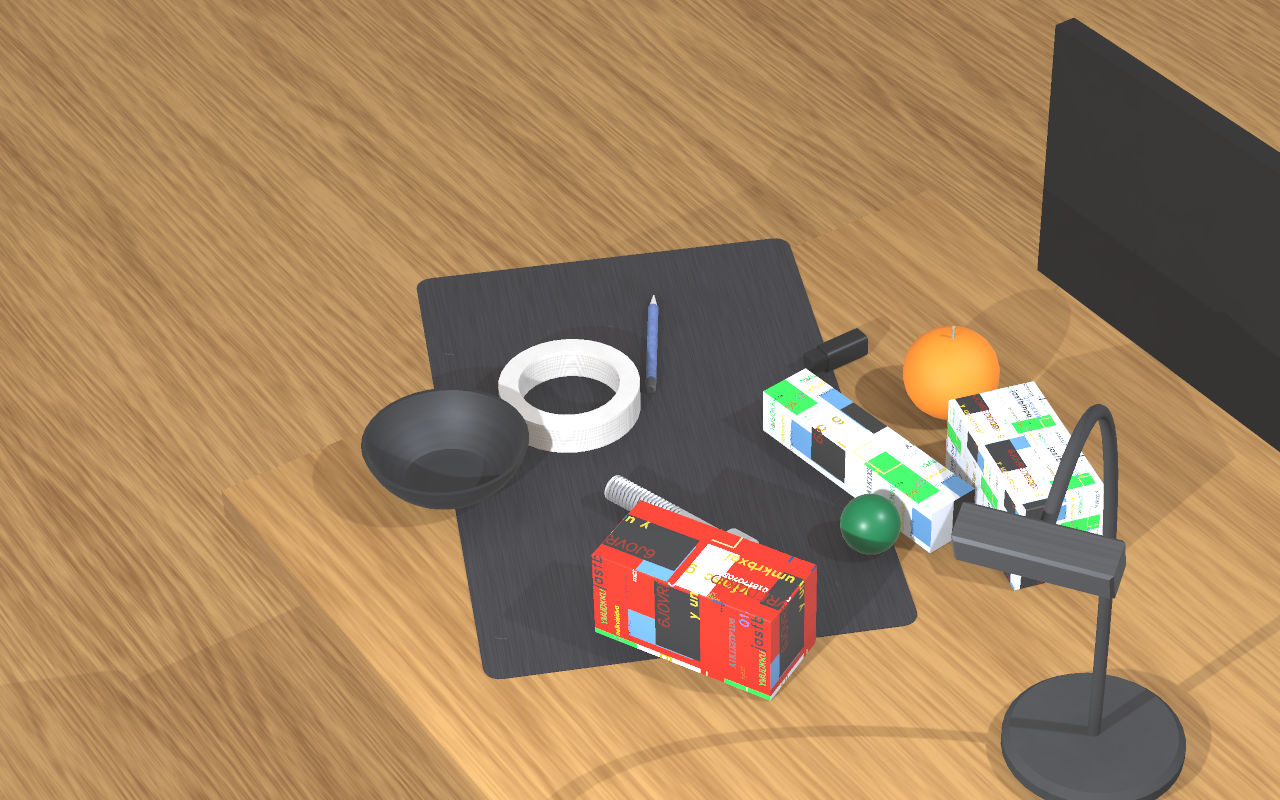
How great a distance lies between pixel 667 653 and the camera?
78.59 inches

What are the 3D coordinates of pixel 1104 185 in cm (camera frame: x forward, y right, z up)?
(245.2, 38.6, 17.8)

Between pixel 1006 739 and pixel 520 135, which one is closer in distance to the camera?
pixel 1006 739

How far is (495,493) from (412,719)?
0.22 meters

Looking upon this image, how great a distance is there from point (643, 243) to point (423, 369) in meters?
0.38

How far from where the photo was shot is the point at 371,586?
206.8cm

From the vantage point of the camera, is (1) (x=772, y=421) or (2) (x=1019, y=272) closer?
(1) (x=772, y=421)

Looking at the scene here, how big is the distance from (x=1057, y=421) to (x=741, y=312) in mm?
323

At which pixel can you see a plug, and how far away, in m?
[836, 352], 2.231 m

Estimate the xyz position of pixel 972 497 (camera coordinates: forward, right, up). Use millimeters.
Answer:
(2078, 234, -69)

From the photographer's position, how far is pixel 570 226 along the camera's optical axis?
3987 millimetres

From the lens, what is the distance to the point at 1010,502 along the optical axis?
2.02 meters

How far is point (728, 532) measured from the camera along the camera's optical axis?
78.42 inches

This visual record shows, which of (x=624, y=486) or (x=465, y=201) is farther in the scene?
(x=465, y=201)

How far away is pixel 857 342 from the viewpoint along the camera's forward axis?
223.9 cm

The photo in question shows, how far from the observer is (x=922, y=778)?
1.91 metres

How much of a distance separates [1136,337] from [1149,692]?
611 mm

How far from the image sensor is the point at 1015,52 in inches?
169.18
